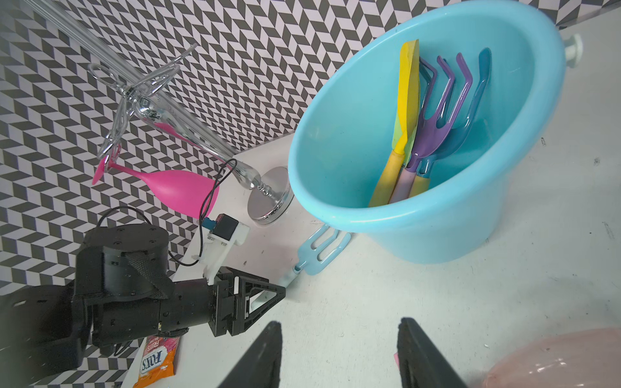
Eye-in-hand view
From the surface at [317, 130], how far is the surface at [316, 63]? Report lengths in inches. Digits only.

12.2

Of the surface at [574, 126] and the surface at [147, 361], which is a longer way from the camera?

surface at [147, 361]

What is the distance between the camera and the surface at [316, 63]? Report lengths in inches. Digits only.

19.2

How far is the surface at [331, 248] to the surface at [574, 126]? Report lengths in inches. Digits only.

13.7

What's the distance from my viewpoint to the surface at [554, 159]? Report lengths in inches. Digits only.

10.1

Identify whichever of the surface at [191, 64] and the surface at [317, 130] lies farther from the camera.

surface at [191, 64]

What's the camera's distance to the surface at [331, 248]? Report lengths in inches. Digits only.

14.3

